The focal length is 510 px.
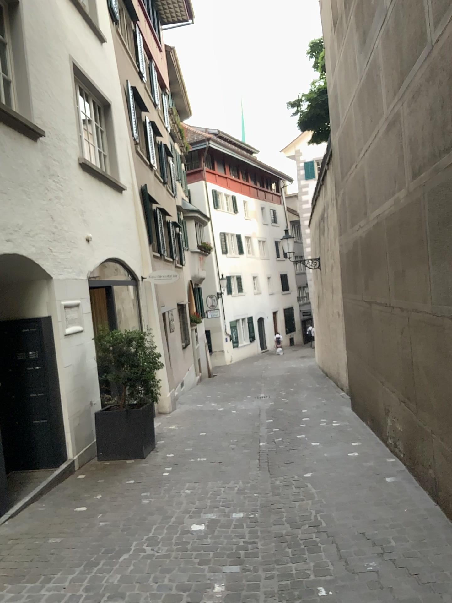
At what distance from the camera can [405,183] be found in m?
3.79

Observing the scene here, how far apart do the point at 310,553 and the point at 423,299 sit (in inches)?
74.2

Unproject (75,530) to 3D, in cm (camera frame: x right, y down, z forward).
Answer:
(-119, 181, 399)

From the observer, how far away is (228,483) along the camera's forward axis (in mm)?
4867

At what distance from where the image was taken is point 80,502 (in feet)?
15.4

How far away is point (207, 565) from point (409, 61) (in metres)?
3.71

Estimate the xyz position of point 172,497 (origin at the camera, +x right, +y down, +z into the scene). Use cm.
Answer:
(-50, 180, 462)

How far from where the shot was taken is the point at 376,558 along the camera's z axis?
10.2ft

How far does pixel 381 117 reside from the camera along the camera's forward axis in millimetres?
4418

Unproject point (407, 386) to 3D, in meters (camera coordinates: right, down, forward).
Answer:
(1.53, 0.73, 4.30)

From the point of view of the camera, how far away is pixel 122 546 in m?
3.62

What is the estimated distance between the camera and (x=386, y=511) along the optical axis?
3.77 metres

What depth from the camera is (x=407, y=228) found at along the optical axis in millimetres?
3822

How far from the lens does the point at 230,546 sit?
3.50m
